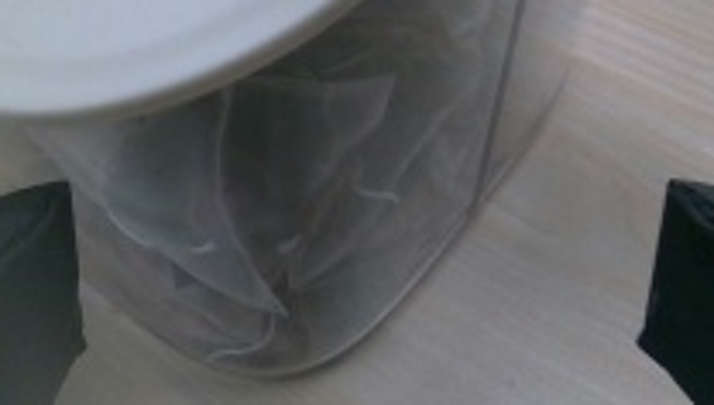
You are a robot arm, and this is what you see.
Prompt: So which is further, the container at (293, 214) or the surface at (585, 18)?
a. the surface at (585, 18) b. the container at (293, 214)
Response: a

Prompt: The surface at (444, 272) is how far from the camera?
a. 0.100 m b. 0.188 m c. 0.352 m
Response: b

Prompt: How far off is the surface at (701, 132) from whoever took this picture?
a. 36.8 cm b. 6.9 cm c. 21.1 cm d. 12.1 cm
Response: c

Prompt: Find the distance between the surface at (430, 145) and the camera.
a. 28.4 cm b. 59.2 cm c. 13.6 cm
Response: c

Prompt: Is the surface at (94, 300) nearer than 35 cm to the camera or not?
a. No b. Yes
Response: b

